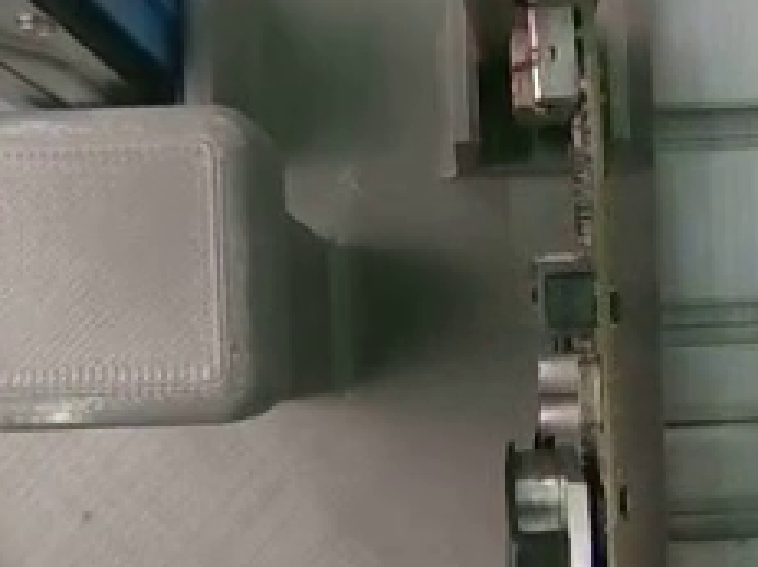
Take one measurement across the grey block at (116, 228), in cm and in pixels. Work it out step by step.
Physical size ≈ 2.8 cm
Edges: (112, 113), (125, 424)
Apparent size = √((125 - 112)² + (424 - 113)²) = 311 px
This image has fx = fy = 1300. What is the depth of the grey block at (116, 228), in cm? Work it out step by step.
Depth = focal length × physical size / apparent size = 1300 × 2.8 / 311 = 11.7 cm
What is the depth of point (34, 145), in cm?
11.5
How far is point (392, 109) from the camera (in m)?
0.255
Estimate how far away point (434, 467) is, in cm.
25.8
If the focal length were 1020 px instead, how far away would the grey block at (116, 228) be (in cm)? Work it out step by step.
Depth = focal length × physical size / apparent size = 1020 × 2.8 / 311 = 9.2 cm
